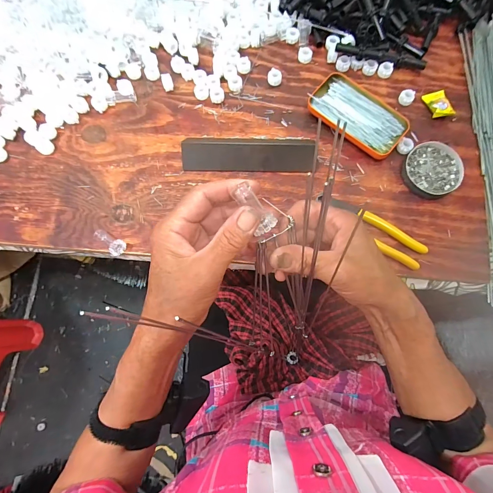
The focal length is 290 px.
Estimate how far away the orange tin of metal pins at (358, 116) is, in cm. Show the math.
Edges: (317, 87), (397, 143)
Physical size ≈ 14.8 cm
Apparent size = √((397 − 317)² + (143 − 87)²) = 98 px
Distance from the camera = focal length × physical size / apparent size = 290 × 14.8 / 98 = 43.8 cm
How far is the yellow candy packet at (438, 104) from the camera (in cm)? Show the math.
Edges: (421, 96), (454, 115)
Physical size ≈ 5.9 cm
Apparent size = √((454 − 421)² + (115 − 96)²) = 38 px
Distance from the camera = focal length × physical size / apparent size = 290 × 5.9 / 38 = 45.0 cm
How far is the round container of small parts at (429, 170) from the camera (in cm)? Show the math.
Edges: (401, 171), (464, 171)
Physical size ≈ 9.2 cm
Apparent size = 464 − 401 = 63 px
Distance from the camera = focal length × physical size / apparent size = 290 × 9.2 / 63 = 42.3 cm
